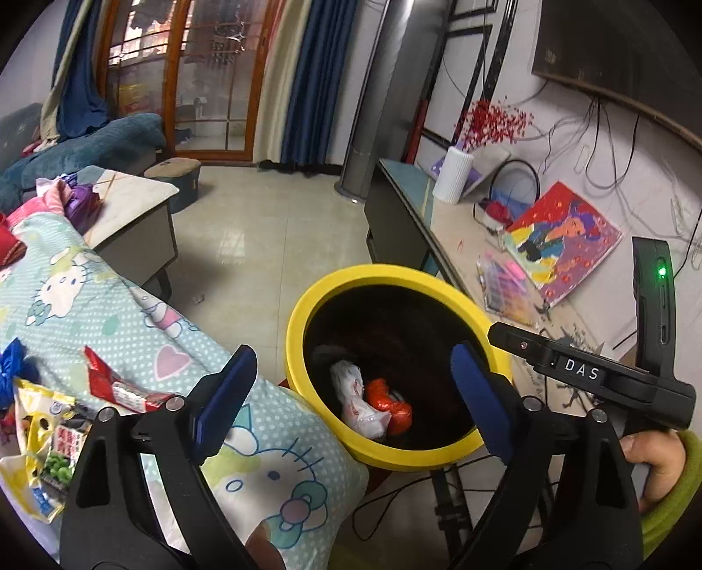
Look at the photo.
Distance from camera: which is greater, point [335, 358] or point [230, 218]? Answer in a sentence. My answer is point [230, 218].
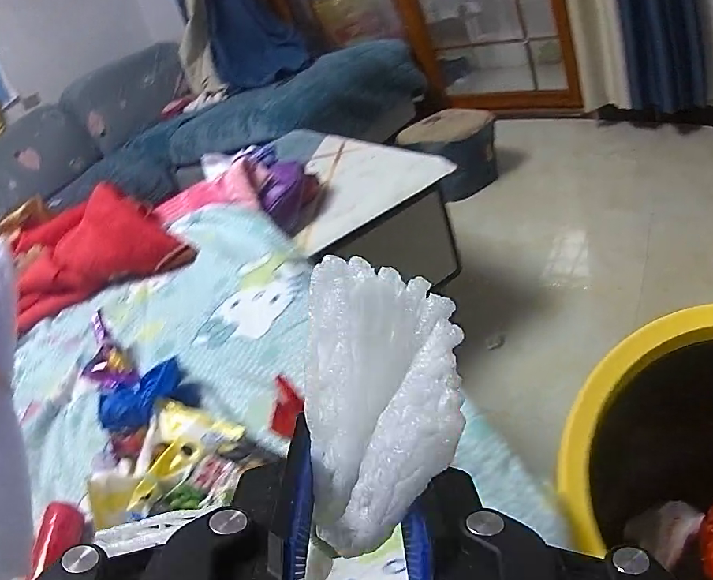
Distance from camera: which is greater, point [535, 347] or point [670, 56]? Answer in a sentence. My answer is point [670, 56].
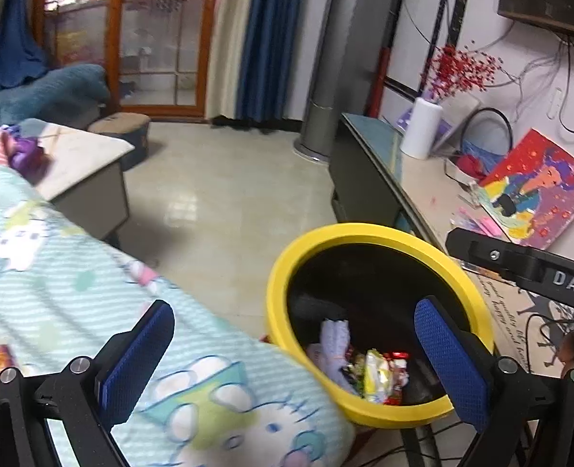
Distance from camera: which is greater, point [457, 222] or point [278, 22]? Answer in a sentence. My answer is point [278, 22].
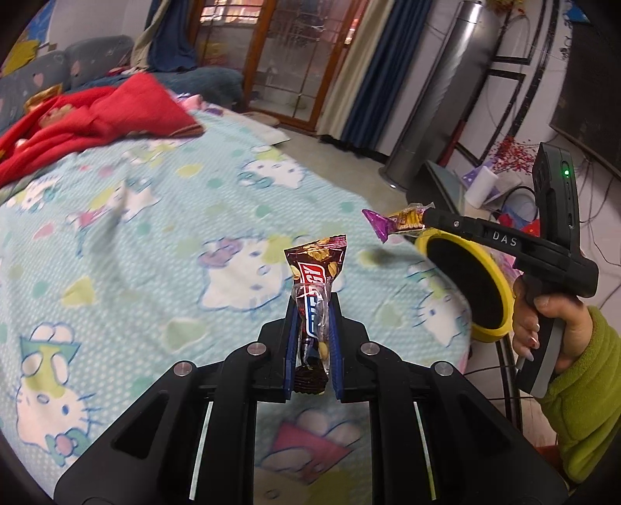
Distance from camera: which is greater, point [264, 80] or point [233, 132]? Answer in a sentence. My answer is point [264, 80].
